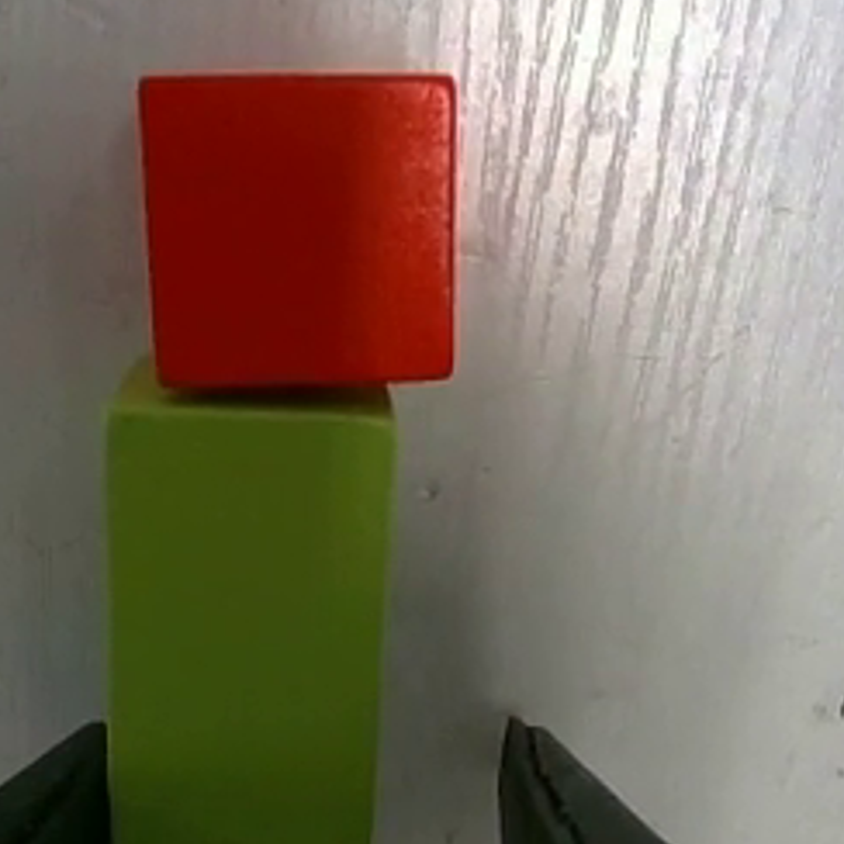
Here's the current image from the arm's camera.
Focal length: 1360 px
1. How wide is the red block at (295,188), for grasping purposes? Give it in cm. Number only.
2.4
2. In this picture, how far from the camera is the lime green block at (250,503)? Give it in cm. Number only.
11.3
